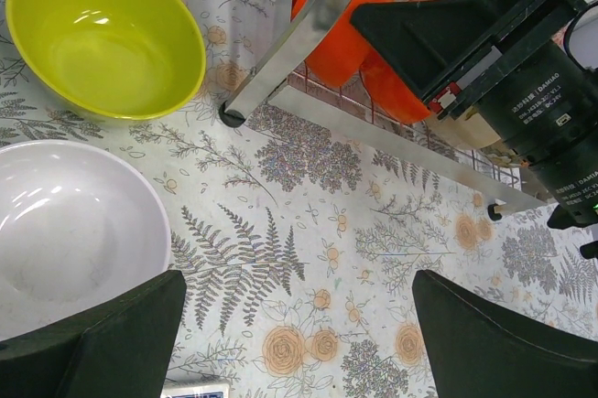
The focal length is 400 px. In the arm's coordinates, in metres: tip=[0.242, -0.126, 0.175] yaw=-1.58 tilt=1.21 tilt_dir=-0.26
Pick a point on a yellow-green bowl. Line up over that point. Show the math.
Yellow-green bowl: at (114, 50)
Going straight down, the gripper lands at: (176, 298)
Error right in the image ≈ -0.064 m
Error up in the image ≈ 0.173 m
Image right, in the arm's axes = (cos(yaw), sin(yaw)) = (cos(-1.58), sin(-1.58)) = (-0.009, -1.000)
Image up, in the arm's axes = (-sin(yaw), cos(yaw)) = (1.000, -0.009)
Move = error right * image right + error up * image up = -0.064 * (-0.009, -1.000) + 0.173 * (1.000, -0.009) = (0.174, 0.062) m
New position = tip + move = (0.242, -0.126) + (0.174, 0.062) = (0.416, -0.064) m
Distance to move = sqrt(0.174^2 + 0.062^2) = 0.185 m
Lined up before moving (within 0.02 m)? 0.185 >= 0.02, so no
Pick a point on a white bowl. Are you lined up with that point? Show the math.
White bowl: at (47, 229)
Going straight down, the gripper lands at: (176, 298)
Error right in the image ≈ -0.084 m
Error up in the image ≈ 0.037 m
Image right, in the arm's axes = (cos(yaw), sin(yaw)) = (cos(-1.58), sin(-1.58)) = (-0.009, -1.000)
Image up, in the arm's axes = (-sin(yaw), cos(yaw)) = (1.000, -0.009)
Move = error right * image right + error up * image up = -0.084 * (-0.009, -1.000) + 0.037 * (1.000, -0.009) = (0.038, 0.084) m
New position = tip + move = (0.242, -0.126) + (0.038, 0.084) = (0.280, -0.042) m
Distance to move = sqrt(0.038^2 + 0.084^2) = 0.092 m
Lined up (within 0.02 m)? 0.092 >= 0.02, so no
